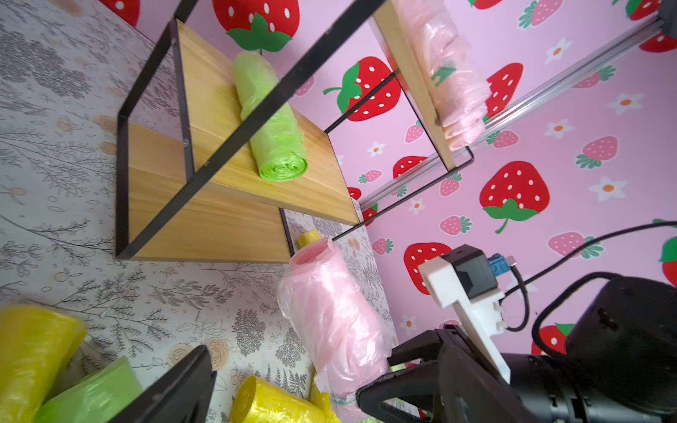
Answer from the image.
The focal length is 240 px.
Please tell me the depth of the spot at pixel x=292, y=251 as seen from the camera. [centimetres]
It's about 49.0 cm away.
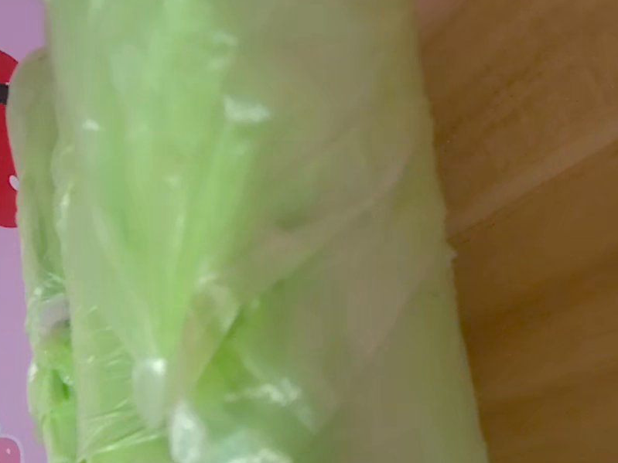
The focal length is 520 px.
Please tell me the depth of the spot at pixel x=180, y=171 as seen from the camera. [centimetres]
It's about 5.7 cm away.
